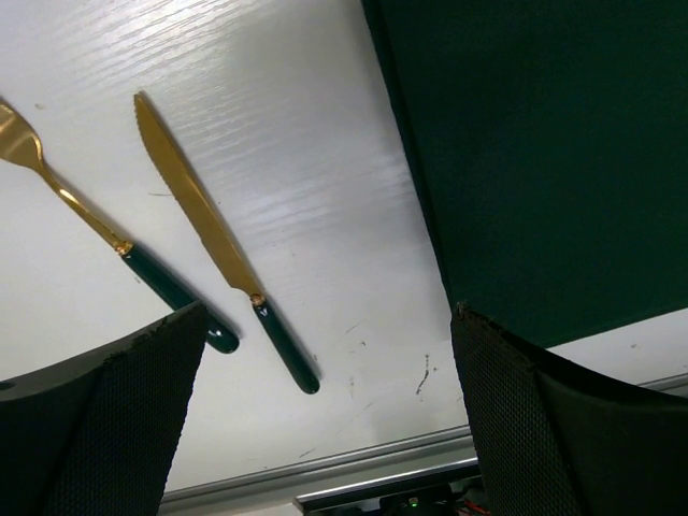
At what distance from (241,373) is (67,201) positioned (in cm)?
14.2

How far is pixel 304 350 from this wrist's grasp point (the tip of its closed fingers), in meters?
0.121

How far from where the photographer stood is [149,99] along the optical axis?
171 millimetres

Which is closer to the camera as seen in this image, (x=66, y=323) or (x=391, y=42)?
(x=391, y=42)

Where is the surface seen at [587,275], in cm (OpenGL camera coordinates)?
(13.2, -0.7, -22.7)

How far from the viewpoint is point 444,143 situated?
0.590ft

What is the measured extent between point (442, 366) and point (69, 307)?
0.743 feet

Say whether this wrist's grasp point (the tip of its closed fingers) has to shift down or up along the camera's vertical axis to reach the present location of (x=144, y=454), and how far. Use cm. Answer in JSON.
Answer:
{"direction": "down", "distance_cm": 3.0}

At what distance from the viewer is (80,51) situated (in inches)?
6.28

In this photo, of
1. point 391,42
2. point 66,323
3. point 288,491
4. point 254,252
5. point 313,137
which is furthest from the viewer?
point 288,491

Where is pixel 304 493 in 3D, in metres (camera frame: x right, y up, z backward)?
(-0.034, -0.201, -0.363)

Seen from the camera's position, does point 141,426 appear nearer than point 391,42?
Yes

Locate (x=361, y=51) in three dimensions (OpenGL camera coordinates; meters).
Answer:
(0.007, 0.082, -0.164)

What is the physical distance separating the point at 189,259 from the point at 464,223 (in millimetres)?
140

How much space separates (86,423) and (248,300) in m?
0.157

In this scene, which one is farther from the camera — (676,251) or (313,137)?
(676,251)

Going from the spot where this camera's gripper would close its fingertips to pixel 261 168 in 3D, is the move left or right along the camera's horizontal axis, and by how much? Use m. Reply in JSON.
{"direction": "left", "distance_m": 0.031}

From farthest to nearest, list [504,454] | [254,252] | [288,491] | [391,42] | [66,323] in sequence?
[288,491], [66,323], [254,252], [391,42], [504,454]

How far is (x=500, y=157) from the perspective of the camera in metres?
0.185

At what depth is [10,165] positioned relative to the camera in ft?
0.604

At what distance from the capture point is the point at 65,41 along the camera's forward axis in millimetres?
157

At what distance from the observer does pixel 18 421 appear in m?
0.063

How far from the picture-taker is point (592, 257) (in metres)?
0.219

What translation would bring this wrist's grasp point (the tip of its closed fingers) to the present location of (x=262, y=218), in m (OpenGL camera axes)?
(-0.034, 0.038, -0.057)

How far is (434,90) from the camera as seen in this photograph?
167 mm

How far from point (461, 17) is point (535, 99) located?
0.046m
